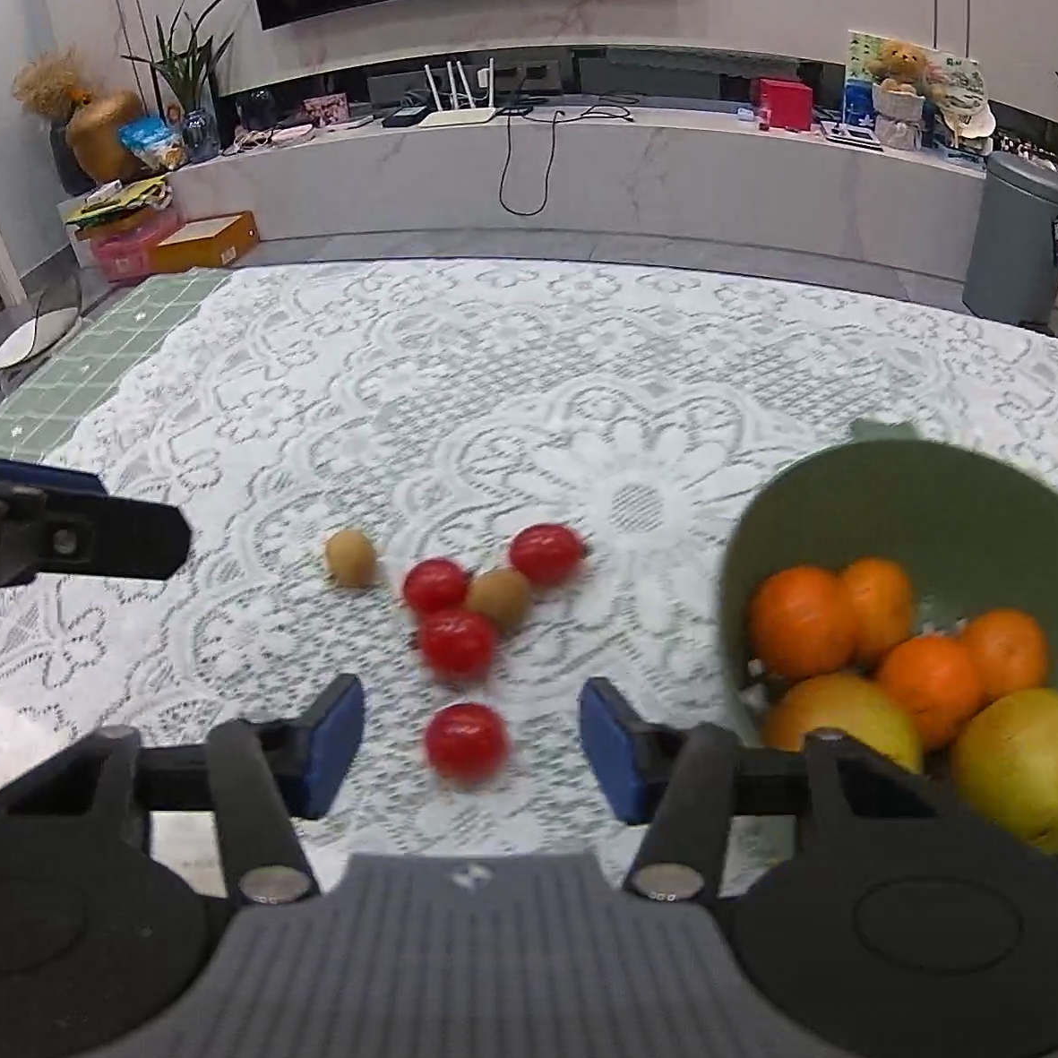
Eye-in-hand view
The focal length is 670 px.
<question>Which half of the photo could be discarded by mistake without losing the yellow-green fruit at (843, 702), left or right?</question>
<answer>Left</answer>
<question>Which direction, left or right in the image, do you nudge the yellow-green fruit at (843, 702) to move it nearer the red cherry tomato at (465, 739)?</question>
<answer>Left</answer>
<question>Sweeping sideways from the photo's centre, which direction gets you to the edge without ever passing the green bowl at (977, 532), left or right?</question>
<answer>Left</answer>
